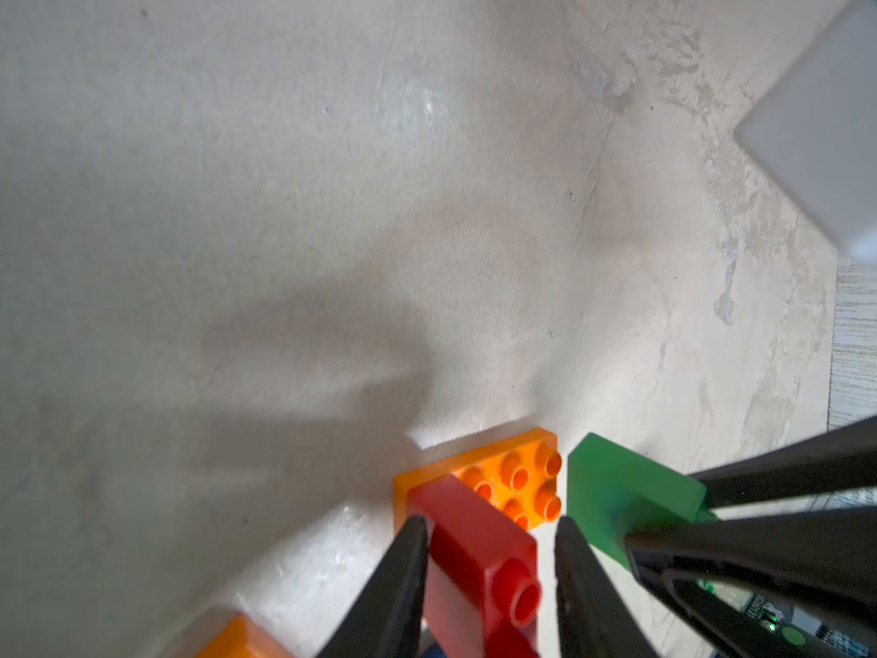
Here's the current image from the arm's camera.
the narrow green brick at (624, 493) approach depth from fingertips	18 mm
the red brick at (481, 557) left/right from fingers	Left: 3 mm
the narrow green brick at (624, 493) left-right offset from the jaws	Right: 40 mm
